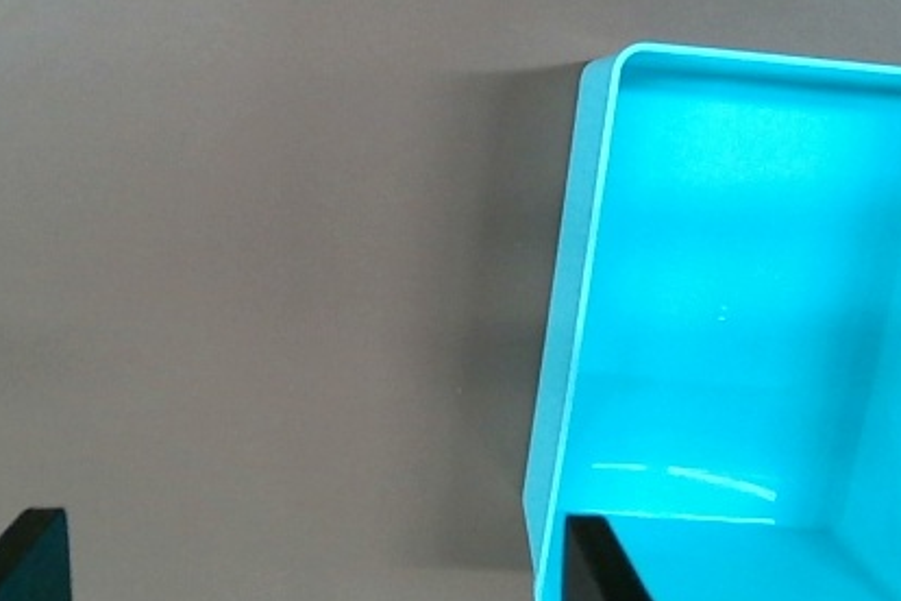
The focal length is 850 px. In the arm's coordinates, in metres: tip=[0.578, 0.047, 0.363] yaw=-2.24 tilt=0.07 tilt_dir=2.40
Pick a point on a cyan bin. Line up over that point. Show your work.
Cyan bin: pixel (560, 356)
Spot straight below the gripper: (359, 211)
Gap right in the image: about 0.113 m
Gap up in the image: about -0.072 m
Image right, in the arm's axes = (cos(yaw), sin(yaw)) = (cos(-2.24), sin(-2.24)) = (-0.620, -0.784)
Image up, in the arm's axes = (-sin(yaw), cos(yaw)) = (0.784, -0.620)
Move = gap right * image right + gap up * image up = 0.113 * (-0.620, -0.784) + (-0.072) * (0.784, -0.620) = (-0.127, -0.044) m
New position = tip + move = (0.578, 0.047) + (-0.127, -0.044) = (0.451, 0.003) m
Distance to move = sqrt((-0.127)^2 + (-0.044)^2) = 0.134 m
Lined up already (within 0.02 m)? 0.134 >= 0.02, so no
